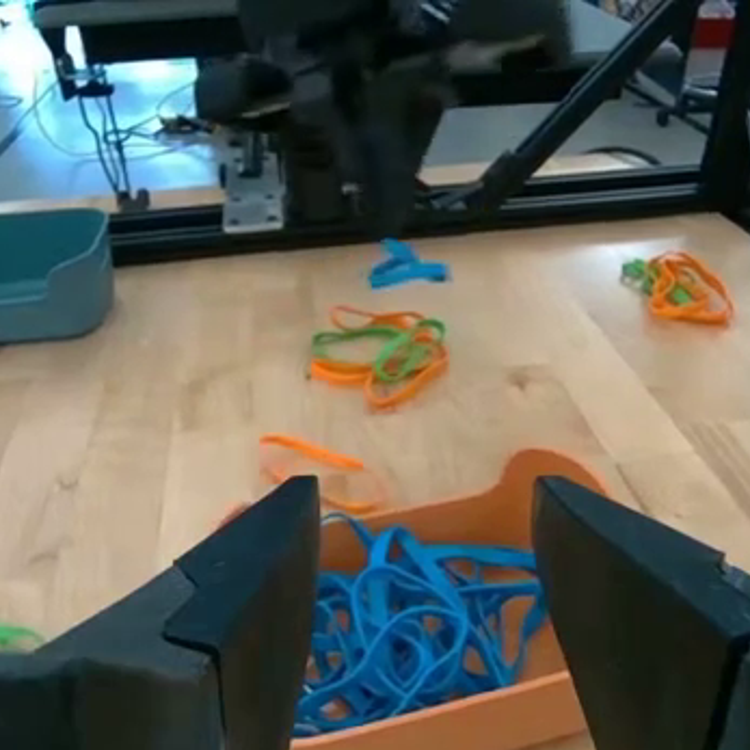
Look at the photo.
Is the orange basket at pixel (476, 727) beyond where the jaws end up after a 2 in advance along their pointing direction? Yes.
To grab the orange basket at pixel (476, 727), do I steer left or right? right
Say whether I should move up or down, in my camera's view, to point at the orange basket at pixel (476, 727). down
